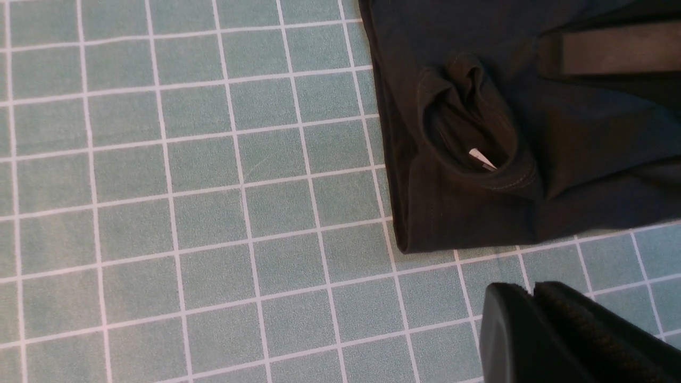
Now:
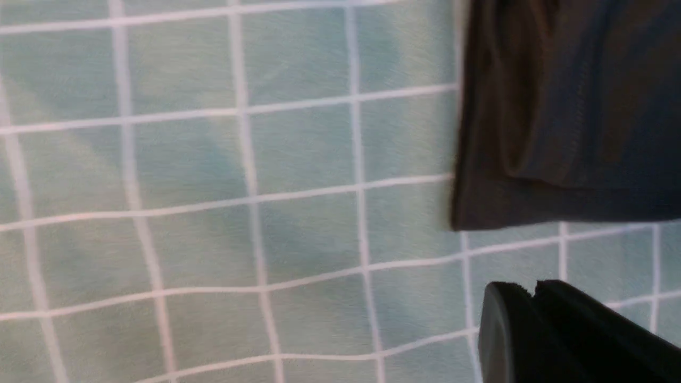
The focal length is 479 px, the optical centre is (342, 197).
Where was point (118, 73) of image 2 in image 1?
[166, 170]
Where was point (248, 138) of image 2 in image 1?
[245, 202]
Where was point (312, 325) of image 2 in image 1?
[293, 330]
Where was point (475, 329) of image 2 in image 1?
[410, 326]
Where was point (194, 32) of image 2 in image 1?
[213, 145]
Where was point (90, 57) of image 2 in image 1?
[150, 162]
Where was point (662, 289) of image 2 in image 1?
hidden
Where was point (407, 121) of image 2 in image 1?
[343, 187]
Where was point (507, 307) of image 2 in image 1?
on the gripper
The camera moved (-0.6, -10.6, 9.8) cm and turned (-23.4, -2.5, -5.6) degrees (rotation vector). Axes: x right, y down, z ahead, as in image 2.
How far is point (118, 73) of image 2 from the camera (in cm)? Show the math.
In image 1: (166, 170)
Lens distortion: small
With the camera's turn undone = (166, 170) rotated by (23.4, 2.5, 5.6) degrees = (184, -60)
Shift in y = -60 - 73 = -133 px
Pixels from centre = -60 - 197 = -257 px
Depth = (focal length * move down - pixels from centre * move ahead) / shift = (479 * (-10.6) - (-257) * 9.8) / (-133) = (-5077.4 - (-2518.6)) / (-133) = -2558.8 / (-133) = 19.2 cm
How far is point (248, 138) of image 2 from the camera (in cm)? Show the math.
In image 1: (245, 202)
Lens distortion: small
With the camera's turn undone = (245, 202) rotated by (23.4, 2.5, 5.6) degrees = (269, -13)
Shift in y = -13 - 138 = -151 px
Pixels from centre = -13 - 197 = -210 px
Depth = (focal length * move down - pixels from centre * move ahead) / shift = (479 * (-10.6) - (-210) * 9.8) / (-151) = (-5077.4 - (-2058)) / (-151) = -3019.4 / (-151) = 20.0 cm
